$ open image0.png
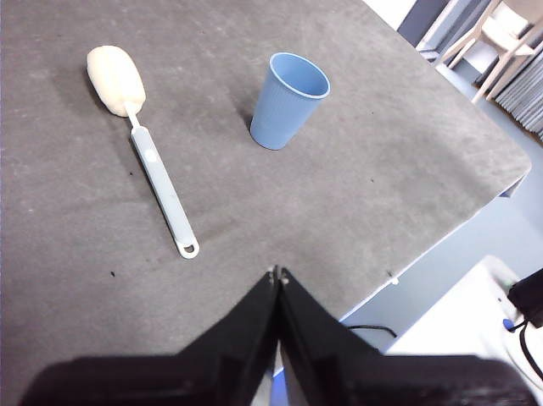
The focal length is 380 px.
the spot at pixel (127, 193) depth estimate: 395 millimeters.
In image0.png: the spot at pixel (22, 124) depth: 395 millimeters.
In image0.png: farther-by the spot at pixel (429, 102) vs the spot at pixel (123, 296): 494 millimeters.
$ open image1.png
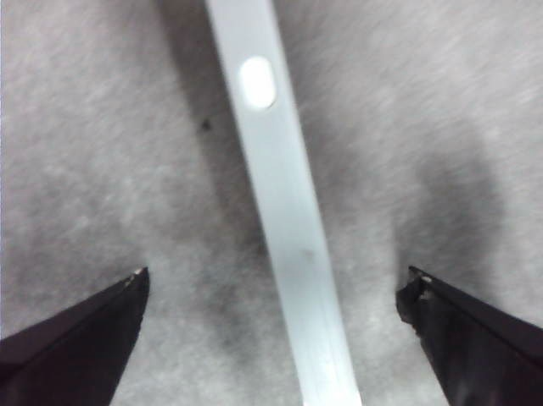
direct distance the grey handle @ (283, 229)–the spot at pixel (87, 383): 67 millimeters.
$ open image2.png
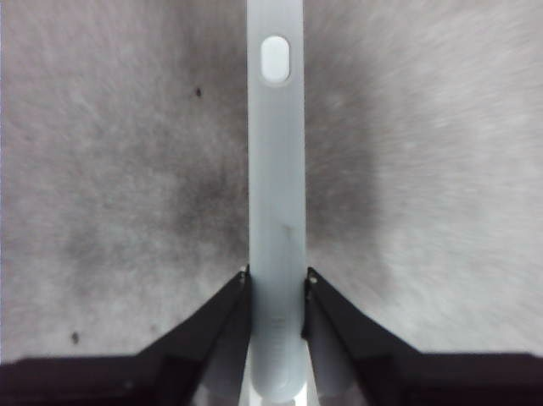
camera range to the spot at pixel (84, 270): 166 millimeters.
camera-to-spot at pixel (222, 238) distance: 170 millimeters.
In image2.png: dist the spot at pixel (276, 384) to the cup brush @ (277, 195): 57 millimeters.
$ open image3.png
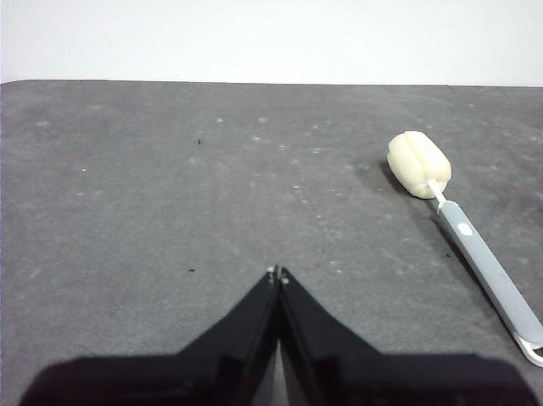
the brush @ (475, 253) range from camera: 315 millimeters.
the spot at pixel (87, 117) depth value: 542 millimeters.
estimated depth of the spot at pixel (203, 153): 467 millimeters.
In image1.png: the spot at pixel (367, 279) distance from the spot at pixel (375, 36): 88 millimeters.
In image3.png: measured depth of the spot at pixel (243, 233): 339 millimeters.
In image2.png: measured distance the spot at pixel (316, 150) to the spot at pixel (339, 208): 29 millimeters.
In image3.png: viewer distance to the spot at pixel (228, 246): 323 millimeters.
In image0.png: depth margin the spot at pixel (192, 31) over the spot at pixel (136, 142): 207 millimeters.
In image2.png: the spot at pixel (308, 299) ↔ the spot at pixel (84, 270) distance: 105 millimeters.
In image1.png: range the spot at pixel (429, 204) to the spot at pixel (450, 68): 50 millimeters.
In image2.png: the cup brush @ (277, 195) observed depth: 116 millimeters.
